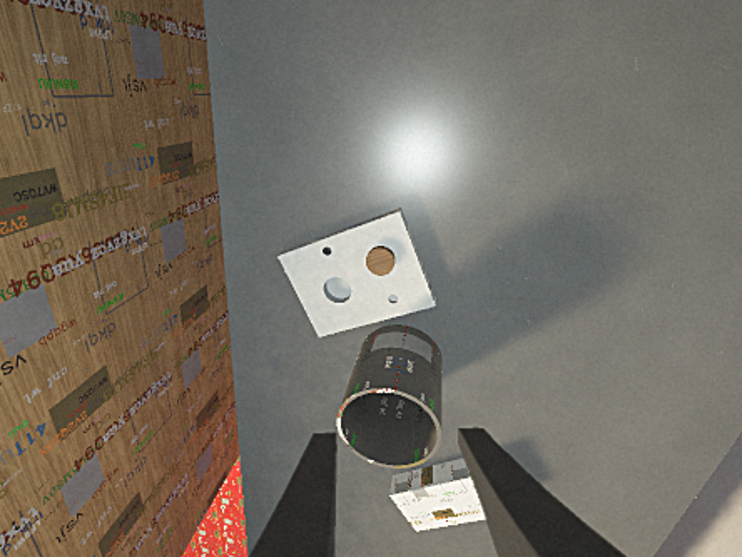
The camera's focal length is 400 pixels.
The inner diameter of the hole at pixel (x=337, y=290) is 30 mm.
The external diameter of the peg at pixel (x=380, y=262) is 28 mm.
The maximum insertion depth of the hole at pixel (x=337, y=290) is 11 mm.
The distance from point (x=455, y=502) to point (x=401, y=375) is 235 mm.
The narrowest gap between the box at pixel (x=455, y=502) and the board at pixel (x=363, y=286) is 209 mm.
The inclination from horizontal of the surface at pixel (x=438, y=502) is 0°.
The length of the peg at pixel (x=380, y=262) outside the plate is 8 mm.
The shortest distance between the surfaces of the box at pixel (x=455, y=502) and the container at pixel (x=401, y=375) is 109 mm.
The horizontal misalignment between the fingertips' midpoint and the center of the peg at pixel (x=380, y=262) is 81 mm.
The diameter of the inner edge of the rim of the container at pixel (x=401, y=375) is 85 mm.
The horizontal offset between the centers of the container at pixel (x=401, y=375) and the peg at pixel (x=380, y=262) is 126 mm.
